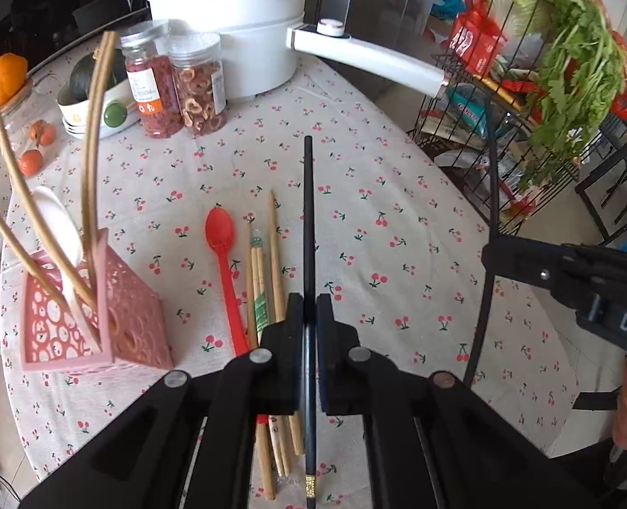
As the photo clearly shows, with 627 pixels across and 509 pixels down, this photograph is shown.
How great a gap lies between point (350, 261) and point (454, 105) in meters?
0.359

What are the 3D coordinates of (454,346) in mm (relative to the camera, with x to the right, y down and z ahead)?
(126, 84, 213)

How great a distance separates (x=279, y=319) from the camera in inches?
8.15

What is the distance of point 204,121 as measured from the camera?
0.927 ft

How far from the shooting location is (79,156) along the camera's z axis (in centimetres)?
25.5

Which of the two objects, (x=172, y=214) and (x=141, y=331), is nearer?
(x=141, y=331)

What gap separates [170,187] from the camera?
0.837ft

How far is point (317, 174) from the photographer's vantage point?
0.288 metres

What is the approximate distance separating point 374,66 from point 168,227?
0.298 meters

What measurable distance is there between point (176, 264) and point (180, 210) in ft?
0.189

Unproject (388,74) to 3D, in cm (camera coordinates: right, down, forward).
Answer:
(9.4, -21.8, 27.3)

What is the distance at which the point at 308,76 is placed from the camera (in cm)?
38.2

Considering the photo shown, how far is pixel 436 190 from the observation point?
0.975 feet

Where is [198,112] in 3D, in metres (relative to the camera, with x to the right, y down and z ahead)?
(-0.133, -0.163, 0.267)

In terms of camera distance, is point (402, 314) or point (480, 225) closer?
point (402, 314)

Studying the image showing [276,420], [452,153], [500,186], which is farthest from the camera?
[452,153]

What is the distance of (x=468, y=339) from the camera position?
21.6cm

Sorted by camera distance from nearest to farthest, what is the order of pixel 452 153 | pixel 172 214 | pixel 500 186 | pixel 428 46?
pixel 172 214 < pixel 500 186 < pixel 452 153 < pixel 428 46

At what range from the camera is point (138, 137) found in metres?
0.283

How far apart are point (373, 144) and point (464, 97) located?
20.2cm

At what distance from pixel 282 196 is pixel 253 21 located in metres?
0.212

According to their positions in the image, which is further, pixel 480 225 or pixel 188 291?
pixel 480 225

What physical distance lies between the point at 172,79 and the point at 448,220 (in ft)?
1.155
